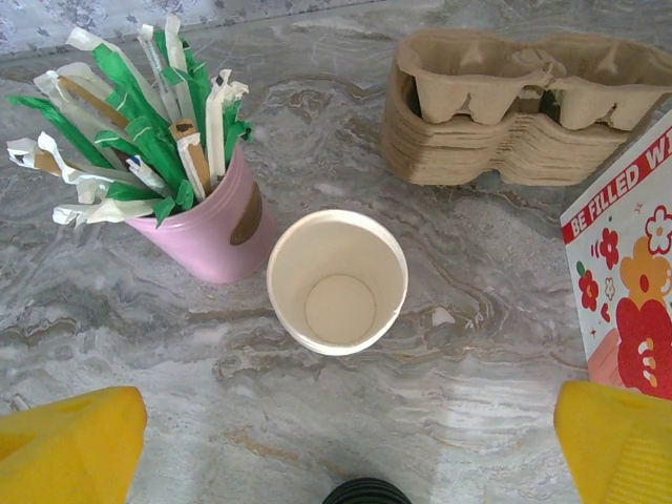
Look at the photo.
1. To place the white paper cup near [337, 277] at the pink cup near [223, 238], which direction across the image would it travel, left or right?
left
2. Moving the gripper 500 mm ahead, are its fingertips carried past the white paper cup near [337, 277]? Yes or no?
yes
